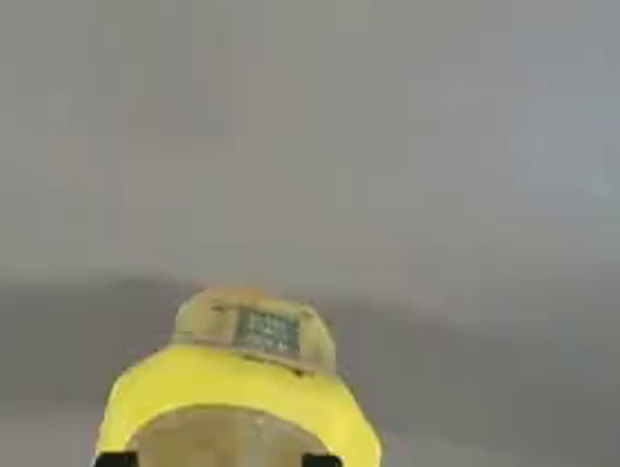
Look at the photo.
**Question:** How far back from the lens is the point at (372, 21)? (Unit: m)
**Answer:** 0.420

**Question:** camera to the point at (538, 303) distance pls
(Unit: m)
**Answer:** 0.440

**Question:** Distance from the point at (472, 136) to the point at (538, 303)? (Unit: m)
**Answer:** 0.091

**Question:** What's the range from the camera to the point at (294, 392)? (Unit: m)
**Answer:** 0.186

**Question:** Range to the point at (472, 136)? (Unit: m)
**Answer:** 0.430

**Question:** Estimate how far from the lens the point at (567, 314) is. (Unit: m)
**Answer:** 0.442

**Question:** What's the length of the vector from the point at (294, 392) to the point at (567, 314)? (Unit: m)
**Answer:** 0.288

